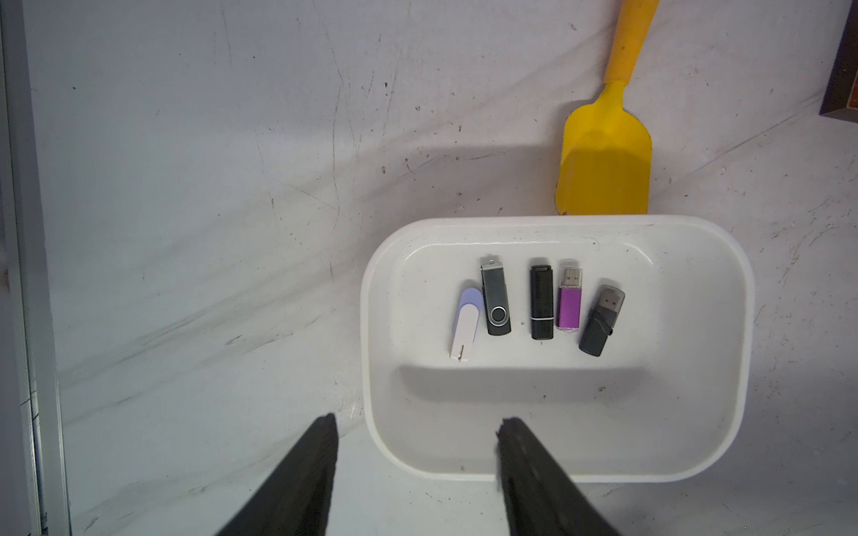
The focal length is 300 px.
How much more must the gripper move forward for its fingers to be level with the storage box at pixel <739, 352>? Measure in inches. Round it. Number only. 3
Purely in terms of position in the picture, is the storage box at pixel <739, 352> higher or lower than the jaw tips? higher
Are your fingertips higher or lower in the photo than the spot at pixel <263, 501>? higher
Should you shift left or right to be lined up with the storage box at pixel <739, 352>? right
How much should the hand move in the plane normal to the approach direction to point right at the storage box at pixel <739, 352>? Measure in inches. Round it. 8 right, 2 down
